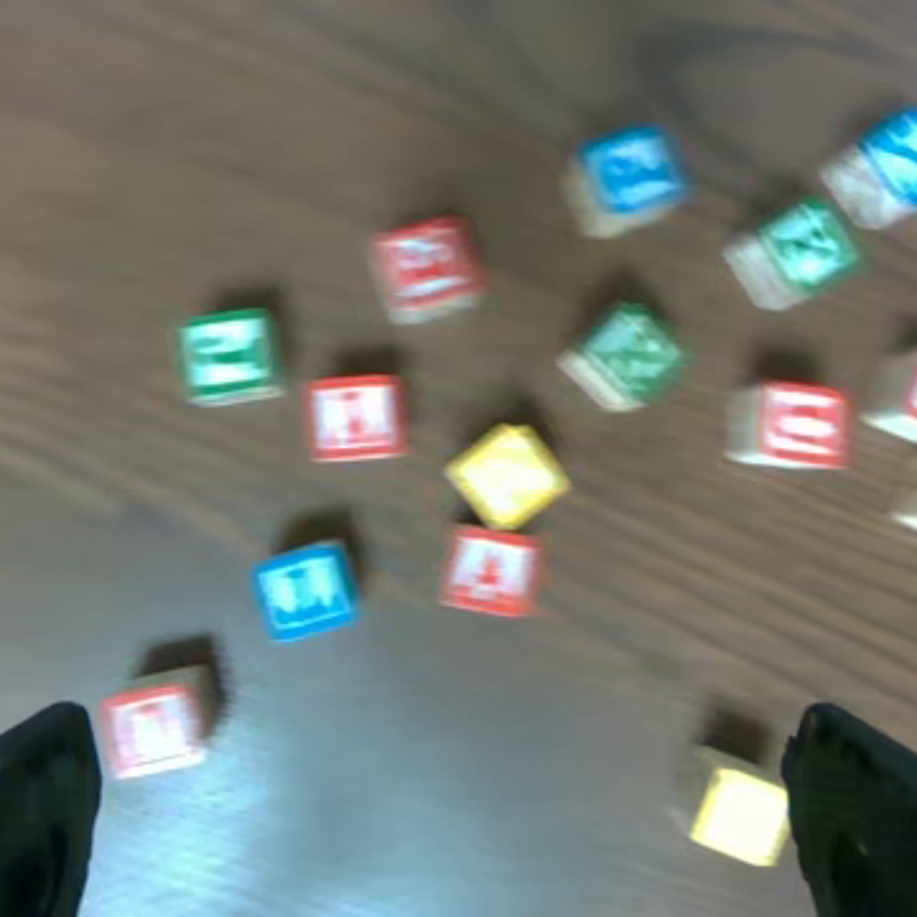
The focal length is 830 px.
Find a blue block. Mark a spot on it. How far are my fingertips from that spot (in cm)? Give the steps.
Where the fingertips would meet: pixel (428, 752), depth ≈ 9.5 cm
Blue block: pixel (304, 582), depth ≈ 30.8 cm
Forward = object depth - fingertip depth = 30.8 - 9.5 = 21.3 cm
Right of the fingertips ≈ -4.8 cm
Down from the fingertips ≈ 1.2 cm
Straight-line distance = √(forward² + right² + down²) = √(21.3² + (-4.8)² + 1.2²) = 21.9 cm
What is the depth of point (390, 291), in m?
0.342
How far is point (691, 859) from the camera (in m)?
0.342
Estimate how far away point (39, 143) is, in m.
0.338
